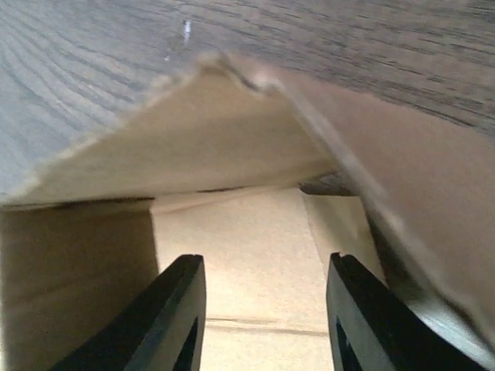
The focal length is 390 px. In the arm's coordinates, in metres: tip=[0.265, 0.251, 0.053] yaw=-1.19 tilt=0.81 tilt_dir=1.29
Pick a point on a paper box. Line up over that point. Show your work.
Paper box: pixel (35, 284)
Where the gripper would land: (346, 245)
Gap right in the image ≈ -0.015 m
Gap up in the image ≈ 0.007 m (as if seen from straight overhead; perspective puts the point's pixel below the landing spot)
Image right, in the arm's axes = (cos(yaw), sin(yaw)) = (cos(-1.19), sin(-1.19)) = (0.372, -0.928)
Image up, in the arm's axes = (-sin(yaw), cos(yaw)) = (0.928, 0.372)
Move = gap right * image right + gap up * image up = -0.015 * (0.372, -0.928) + 0.007 * (0.928, 0.372) = (0.001, 0.017) m
New position = tip + move = (0.265, 0.251) + (0.001, 0.017) = (0.266, 0.268) m
Length of the move = sqrt(0.001^2 + 0.017^2) = 0.017 m
Already lined up (within 0.02 m)? 0.017 < 0.02, so yes
